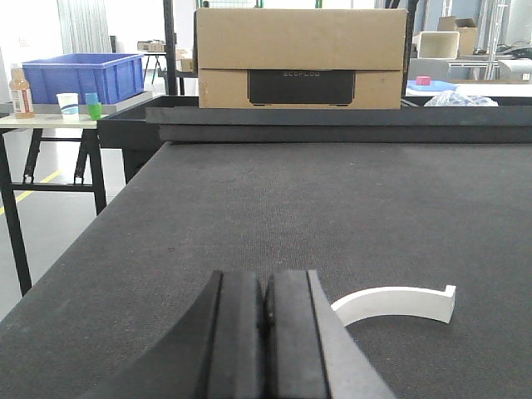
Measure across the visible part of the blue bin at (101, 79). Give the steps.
Actual size ≈ 44.5 cm
Opposite edges: (27, 79), (144, 79)
Apparent size = 144 - 27 = 117 px
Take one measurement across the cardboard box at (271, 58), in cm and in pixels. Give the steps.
Actual size ≈ 45.7 cm
Opposite edges: (198, 58), (402, 59)
Apparent size = sqrt((402 - 198)^2 + (59 - 58)^2) = 204 px
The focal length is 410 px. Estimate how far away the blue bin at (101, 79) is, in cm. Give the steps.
Distance from the camera = focal length * actual size / apparent size = 410 * 44.5 / 117 = 155.9 cm
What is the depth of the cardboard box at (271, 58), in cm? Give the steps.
Distance from the camera = focal length * actual size / apparent size = 410 * 45.7 / 204 = 91.8 cm
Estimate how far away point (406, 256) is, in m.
0.464
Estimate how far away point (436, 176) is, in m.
0.725
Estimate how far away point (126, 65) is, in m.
1.606
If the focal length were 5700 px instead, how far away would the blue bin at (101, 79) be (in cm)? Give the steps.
Distance from the camera = focal length * actual size / apparent size = 5700 * 44.5 / 117 = 2167.9 cm
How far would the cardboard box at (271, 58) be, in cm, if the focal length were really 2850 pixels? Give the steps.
Distance from the camera = focal length * actual size / apparent size = 2850 * 45.7 / 204 = 638.5 cm
